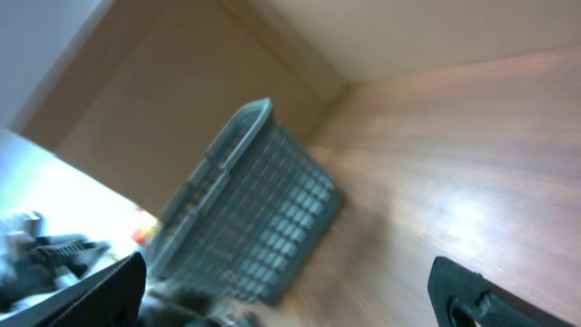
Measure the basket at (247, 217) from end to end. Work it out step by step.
Real size ≈ 35.2 cm
Endpoints: (198, 290), (295, 142)
Apparent size = √((295 - 198)² + (290 - 142)²) = 177 px
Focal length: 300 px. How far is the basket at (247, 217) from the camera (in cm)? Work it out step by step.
Depth = focal length × real size / apparent size = 300 × 35.2 / 177 = 59.7 cm
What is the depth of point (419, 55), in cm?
71.1
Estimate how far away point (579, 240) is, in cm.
31.6
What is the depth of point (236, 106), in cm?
99.4
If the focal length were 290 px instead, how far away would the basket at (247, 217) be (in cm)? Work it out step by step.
Depth = focal length × real size / apparent size = 290 × 35.2 / 177 = 57.7 cm
